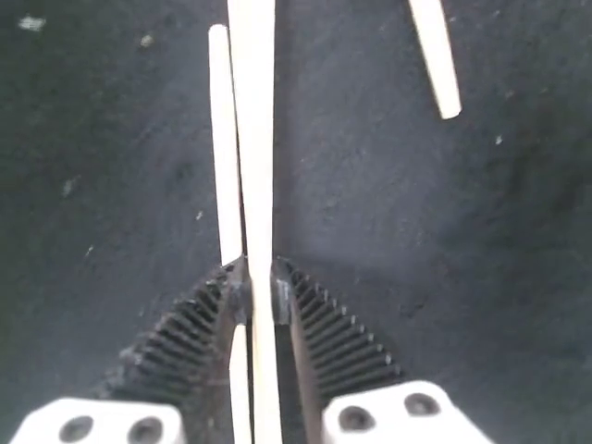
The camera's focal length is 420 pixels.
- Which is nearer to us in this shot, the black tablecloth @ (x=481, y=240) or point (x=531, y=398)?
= black tablecloth @ (x=481, y=240)
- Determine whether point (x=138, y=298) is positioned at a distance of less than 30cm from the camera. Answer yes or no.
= Yes
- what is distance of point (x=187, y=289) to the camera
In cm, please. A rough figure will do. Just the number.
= 13
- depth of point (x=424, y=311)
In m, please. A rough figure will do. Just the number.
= 0.13
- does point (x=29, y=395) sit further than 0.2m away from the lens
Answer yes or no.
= No
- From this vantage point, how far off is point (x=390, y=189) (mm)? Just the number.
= 118
